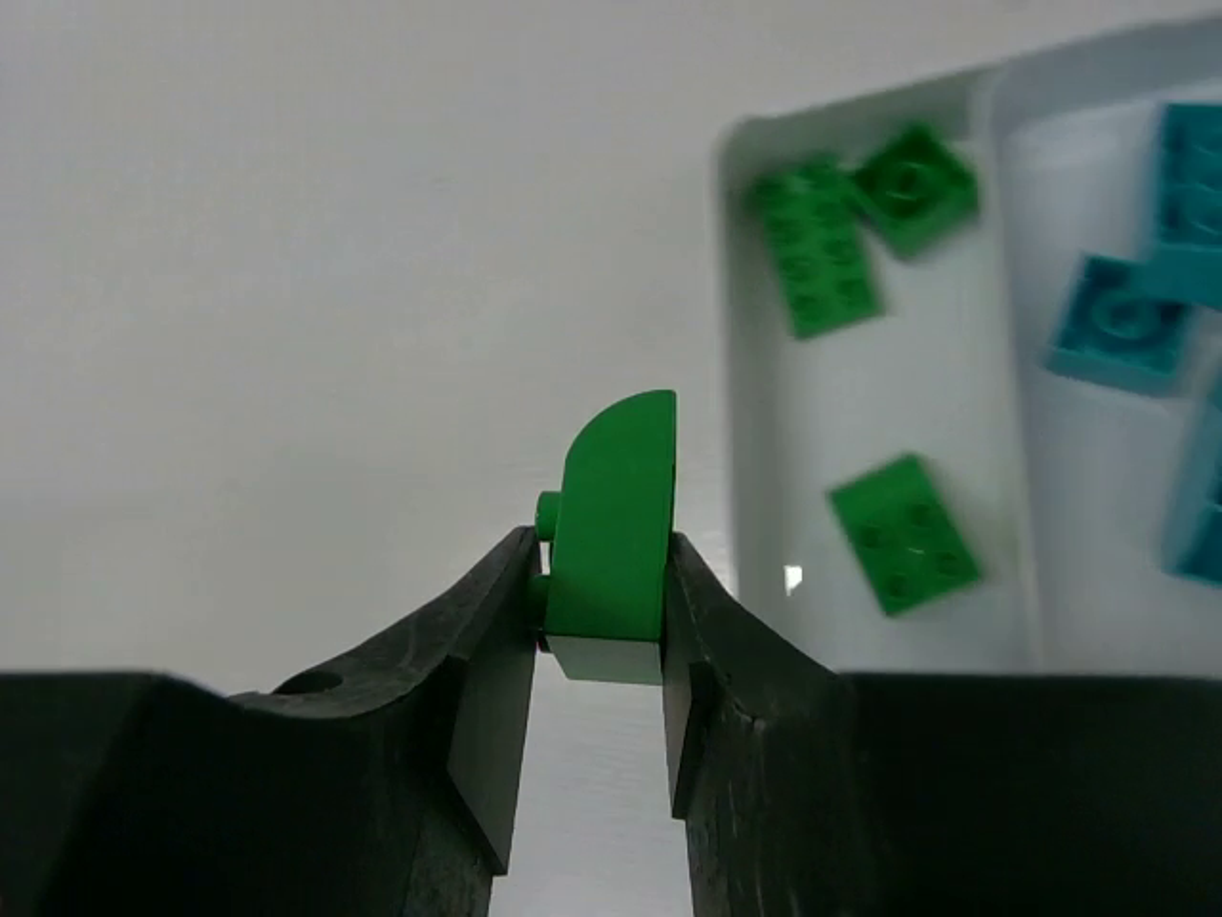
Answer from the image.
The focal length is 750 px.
The real-world width of the green two-by-four studded brick near (804, 209) is close to 0.030 metres.
At full length, the green two-by-four studded brick near (804, 209) measures close to 0.060 metres.
The physical width of the green lego near (909, 549) comes out to 0.031 metres.
As the crow flies, the green lego near (909, 549) to the green two-by-four studded brick near (804, 209) is 0.127 metres.
Comparing the green lego near (909, 549) with the green two-by-four studded brick near (804, 209), the nearer to the camera is the green lego.
